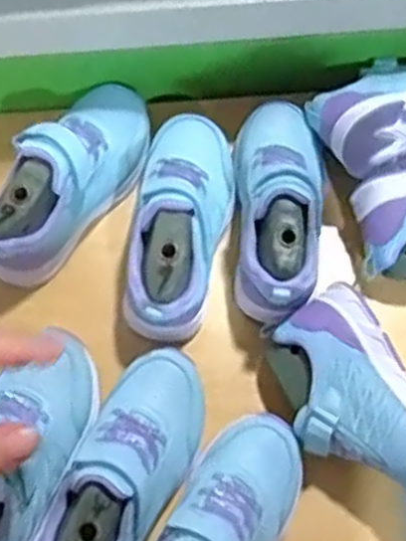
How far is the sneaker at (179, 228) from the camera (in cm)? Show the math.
Edge pixels: (209, 119), (144, 338)
Actual span across the view: about 17.4 cm
Span in pixels = sqrt((209 - 144)^2 + (338 - 119)^2) = 228 px
Focal length: about 790 px
Depth = focal length * actual span / span in pixels = 790 * 17.4 / 228 = 60.3 cm
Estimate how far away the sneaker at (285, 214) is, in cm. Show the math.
Edge pixels: (275, 101), (275, 326)
Actual span across the view: about 17.4 cm
Span in pixels = 326 - 101 = 225 px
Depth = focal length * actual span / span in pixels = 790 * 17.4 / 225 = 61.1 cm
